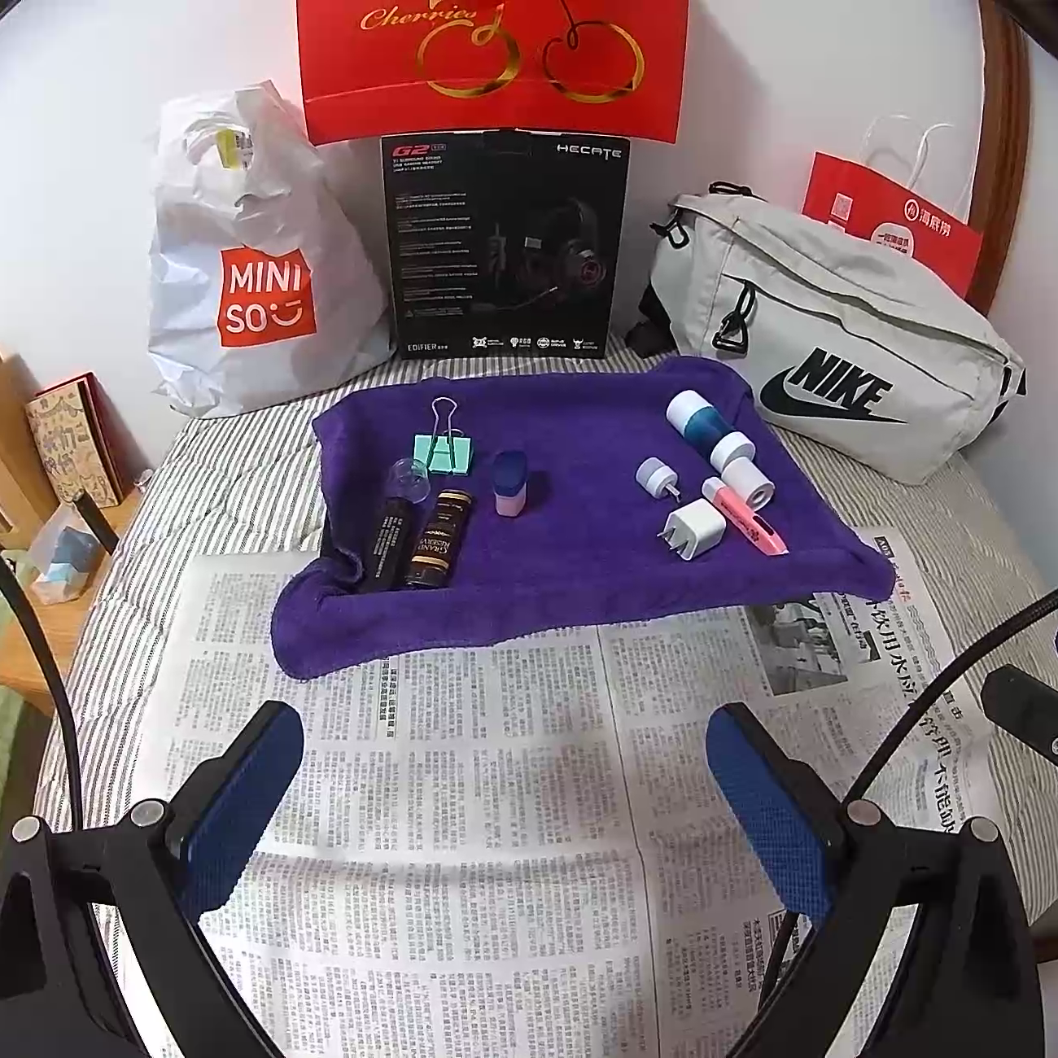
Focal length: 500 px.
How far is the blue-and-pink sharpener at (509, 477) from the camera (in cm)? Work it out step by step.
Real span: about 4.2 cm
Edges: (509, 451), (509, 517)
Span in the image = 517 - 451 = 66 px
Distance from the camera = focal length * real span / span in the image = 500 * 4.2 / 66 = 31.8 cm
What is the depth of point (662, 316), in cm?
48.0
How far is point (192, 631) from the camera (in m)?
0.27
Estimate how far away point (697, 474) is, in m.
0.36
